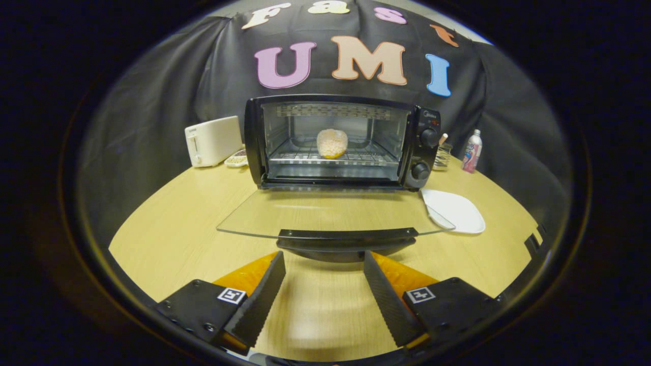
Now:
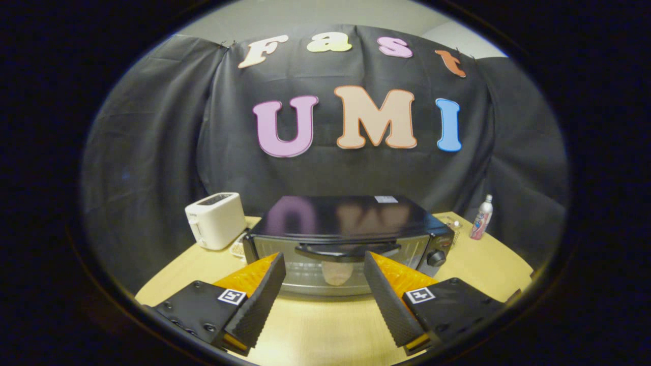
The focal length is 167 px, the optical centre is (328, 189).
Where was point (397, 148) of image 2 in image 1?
[388, 83]
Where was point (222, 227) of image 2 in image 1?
[219, 144]
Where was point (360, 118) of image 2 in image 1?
[354, 57]
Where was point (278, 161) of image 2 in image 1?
[276, 92]
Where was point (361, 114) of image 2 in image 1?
[355, 55]
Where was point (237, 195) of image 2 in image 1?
[236, 118]
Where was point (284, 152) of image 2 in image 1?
[281, 84]
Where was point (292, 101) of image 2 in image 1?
[292, 46]
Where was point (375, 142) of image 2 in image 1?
[367, 76]
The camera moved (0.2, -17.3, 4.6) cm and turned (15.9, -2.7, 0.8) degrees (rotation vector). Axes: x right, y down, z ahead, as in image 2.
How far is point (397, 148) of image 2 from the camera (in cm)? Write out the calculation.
Match in image 1: (388, 83)
Lens distortion: too large to triangulate
Depth by eye ≈ 63.3 cm
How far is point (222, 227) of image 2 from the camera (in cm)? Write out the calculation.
Match in image 1: (219, 144)
Lens distortion: too large to triangulate
Depth by eye ≈ 42.7 cm
